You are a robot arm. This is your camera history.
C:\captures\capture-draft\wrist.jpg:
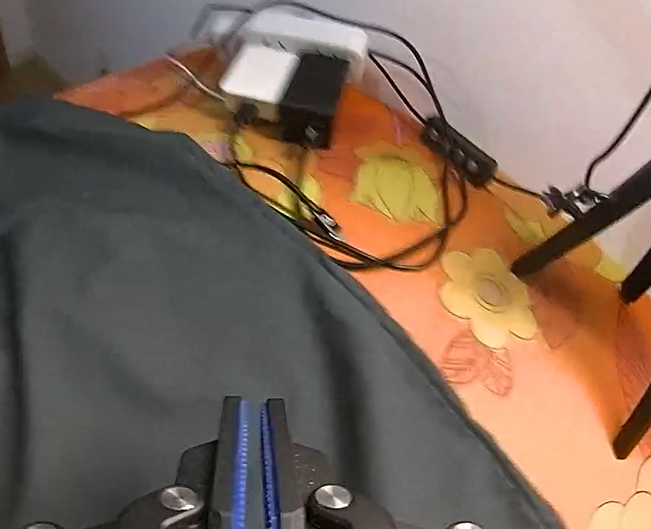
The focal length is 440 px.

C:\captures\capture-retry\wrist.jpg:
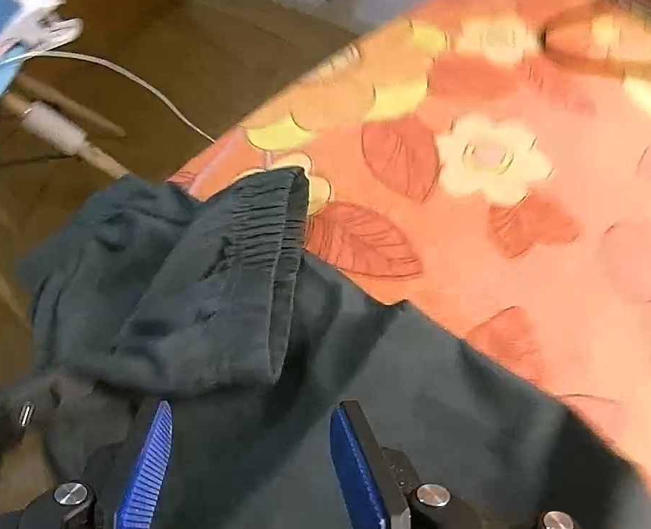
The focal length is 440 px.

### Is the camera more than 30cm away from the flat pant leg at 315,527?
Nope

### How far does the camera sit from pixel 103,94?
106.7cm

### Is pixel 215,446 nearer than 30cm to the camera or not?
Yep

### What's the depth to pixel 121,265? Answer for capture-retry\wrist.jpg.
23.0cm

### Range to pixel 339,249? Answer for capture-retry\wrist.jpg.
20.9cm

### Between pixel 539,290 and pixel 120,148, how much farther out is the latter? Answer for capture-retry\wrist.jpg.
73.1cm

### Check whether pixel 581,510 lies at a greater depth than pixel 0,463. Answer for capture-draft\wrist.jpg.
Yep

